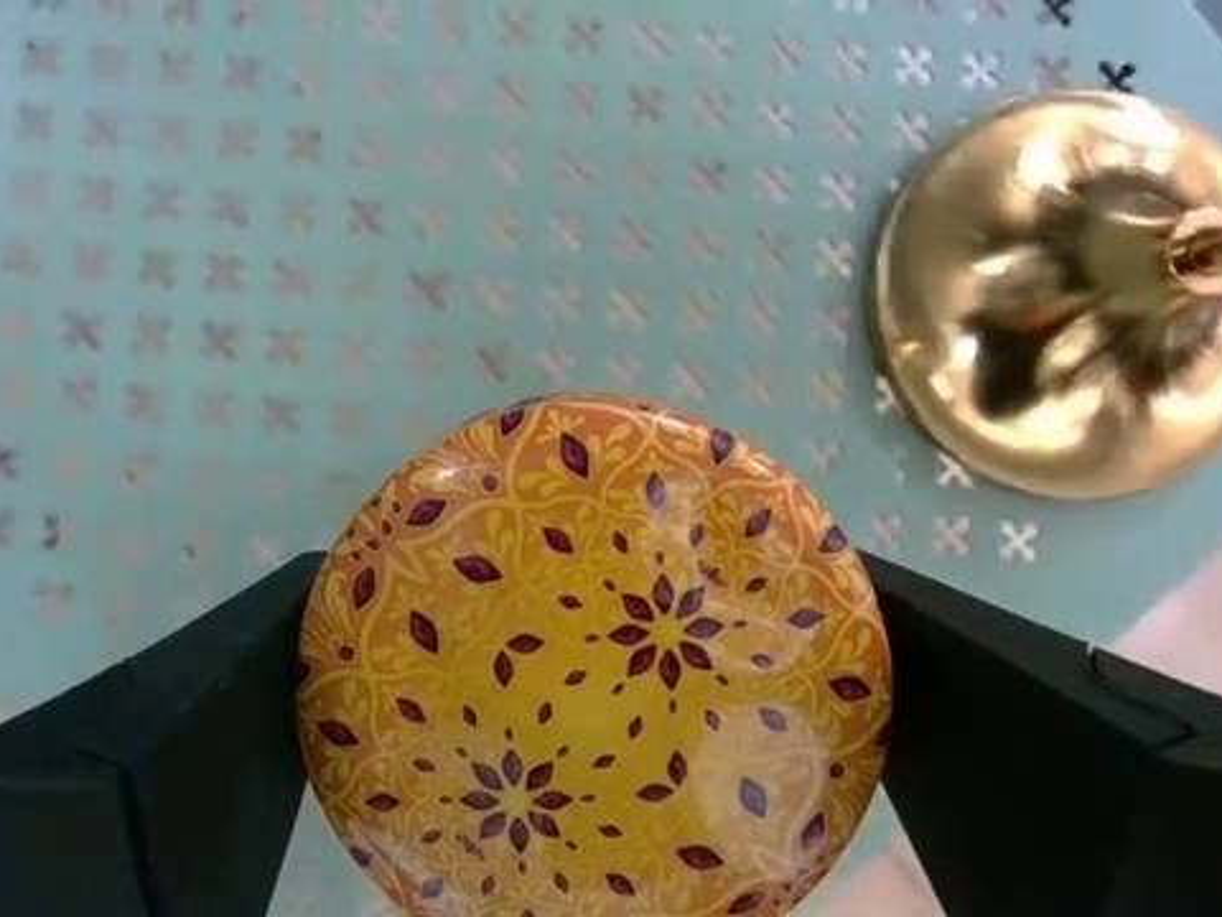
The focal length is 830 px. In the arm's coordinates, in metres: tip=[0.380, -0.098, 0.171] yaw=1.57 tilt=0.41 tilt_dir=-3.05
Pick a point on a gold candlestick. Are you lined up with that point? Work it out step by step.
Gold candlestick: at (1070, 294)
Where the gripper would land: (601, 600)
Error right in the image: about 0.076 m
Error up in the image: about 0.046 m
Image right, in the arm's axes = (cos(yaw), sin(yaw)) = (cos(1.57), sin(1.57)) = (0.001, 1.000)
Image up, in the arm's axes = (-sin(yaw), cos(yaw)) = (-1.000, 0.001)
Move = error right * image right + error up * image up = 0.076 * (0.001, 1.000) + 0.046 * (-1.000, 0.001) = (-0.046, 0.076) m
New position = tip + move = (0.380, -0.098) + (-0.046, 0.076) = (0.334, -0.022) m
Distance to move = sqrt((-0.046)^2 + 0.076^2) = 0.089 m
Lined up (within 0.02 m)? 0.089 >= 0.02, so no
